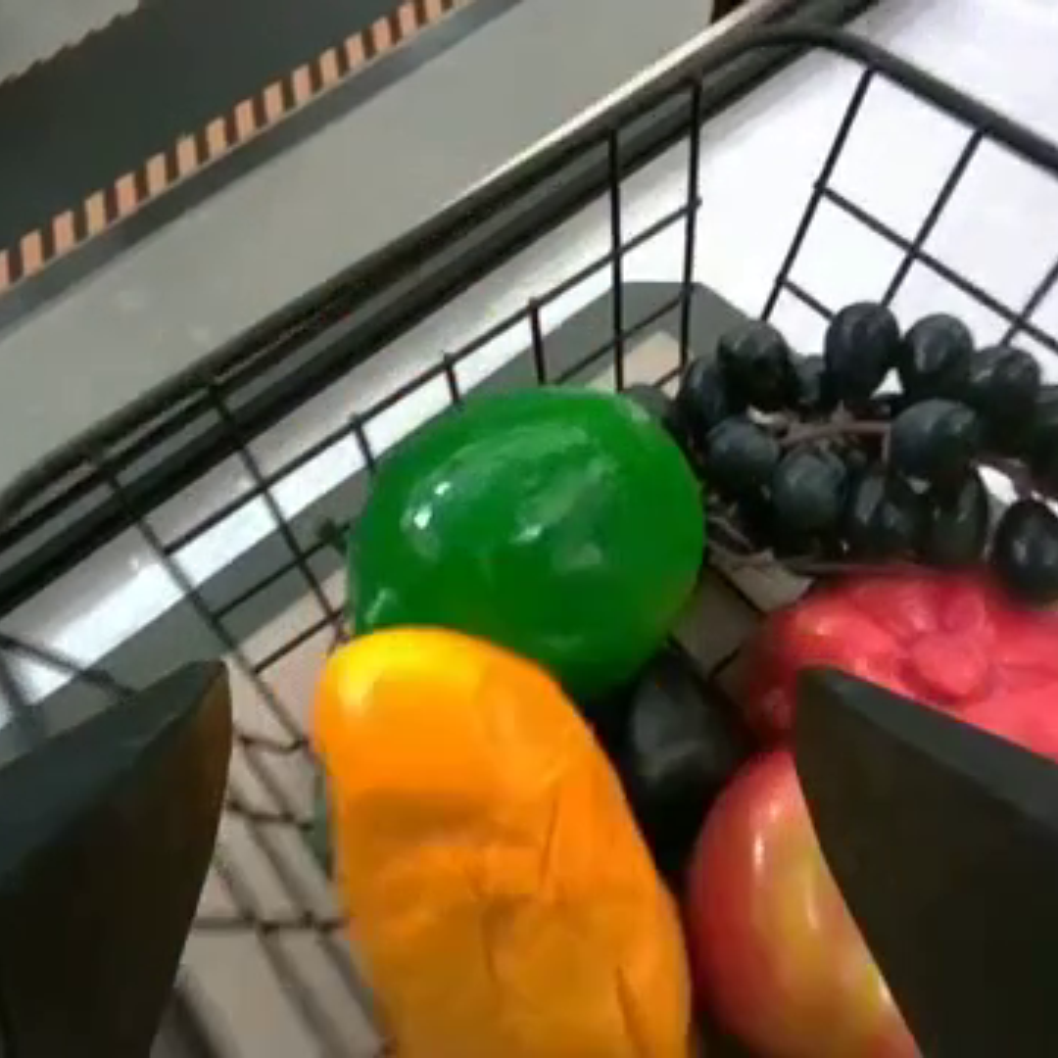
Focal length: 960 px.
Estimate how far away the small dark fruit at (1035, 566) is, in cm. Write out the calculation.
Physical size ≈ 2.2 cm
Endpoints: (1035, 501), (1035, 603)
Apparent size = 603 - 501 = 102 px
Depth = focal length * physical size / apparent size = 960 * 2.2 / 102 = 20.7 cm
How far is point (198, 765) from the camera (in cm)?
9.3
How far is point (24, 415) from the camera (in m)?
1.36
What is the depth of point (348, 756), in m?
0.14
